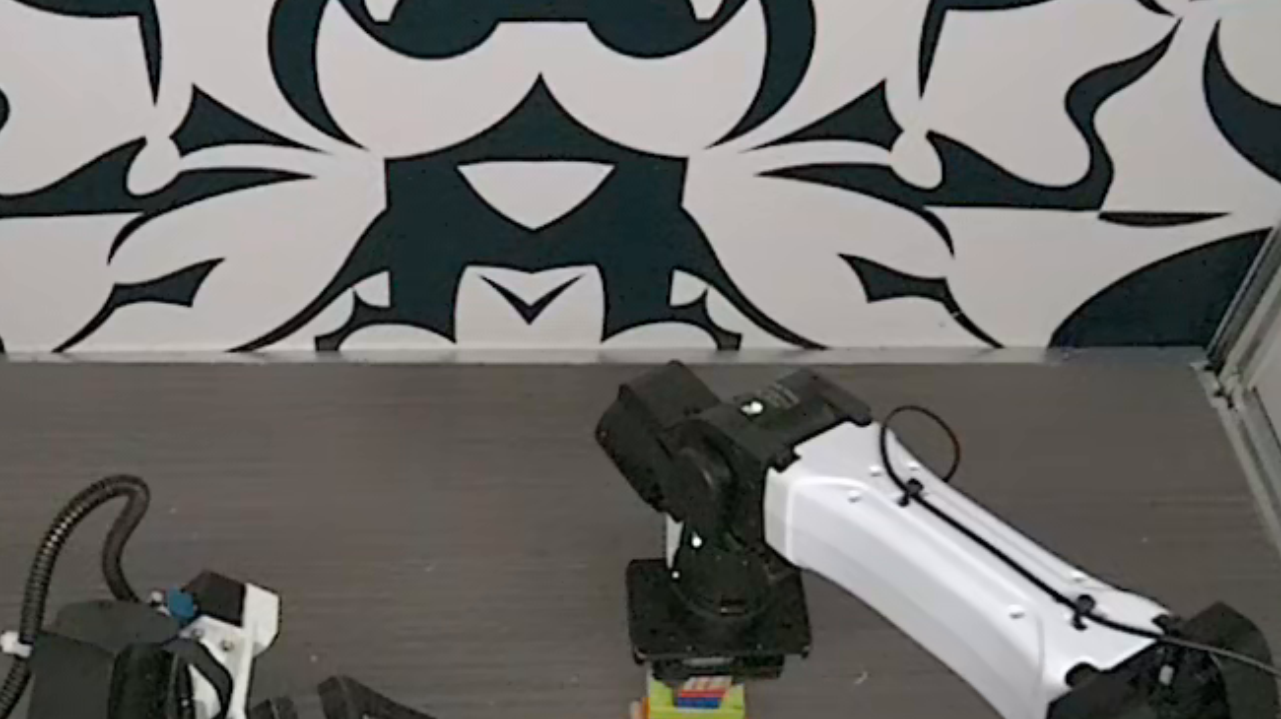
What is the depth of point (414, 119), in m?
1.116
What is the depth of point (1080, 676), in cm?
56.2
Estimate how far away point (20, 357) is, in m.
1.286
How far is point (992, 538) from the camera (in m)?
0.625
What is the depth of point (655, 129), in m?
1.123
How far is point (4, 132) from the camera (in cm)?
111.8
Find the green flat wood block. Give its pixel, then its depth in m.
(663, 702), 0.941 m
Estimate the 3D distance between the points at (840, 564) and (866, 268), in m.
0.619
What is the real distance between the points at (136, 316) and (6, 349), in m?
0.126
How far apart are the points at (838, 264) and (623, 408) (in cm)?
48.7
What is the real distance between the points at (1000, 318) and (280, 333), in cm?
60.9
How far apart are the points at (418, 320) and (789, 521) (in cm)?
63.2
